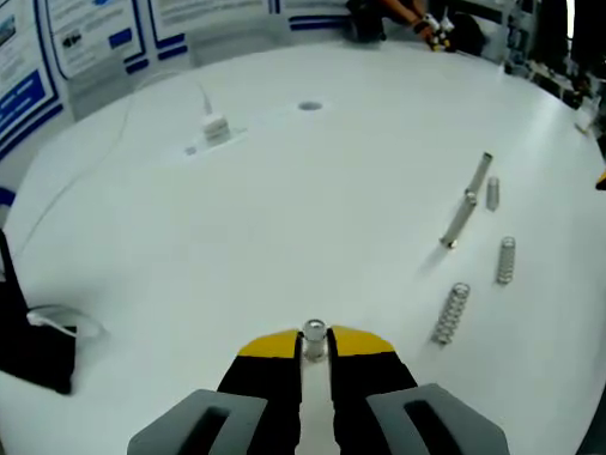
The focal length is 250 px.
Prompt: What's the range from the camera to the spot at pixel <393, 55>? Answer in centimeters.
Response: The spot at pixel <393, 55> sits about 74.1 centimeters away.

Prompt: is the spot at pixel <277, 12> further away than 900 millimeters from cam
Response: yes

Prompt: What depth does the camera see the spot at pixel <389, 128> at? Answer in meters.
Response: It's 0.346 meters away.

